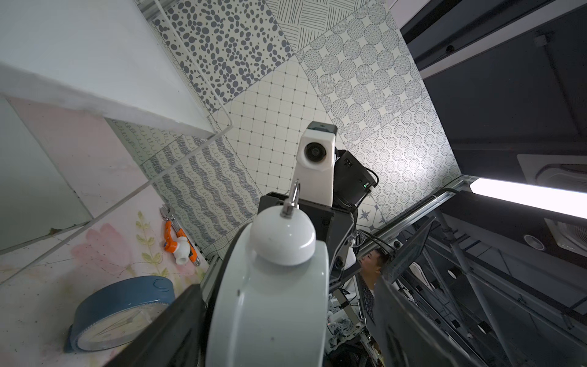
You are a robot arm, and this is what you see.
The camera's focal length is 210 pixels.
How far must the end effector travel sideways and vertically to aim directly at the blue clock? 22.9 centimetres to the left; 18.3 centimetres down
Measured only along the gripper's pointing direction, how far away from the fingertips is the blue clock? 10.4 centimetres
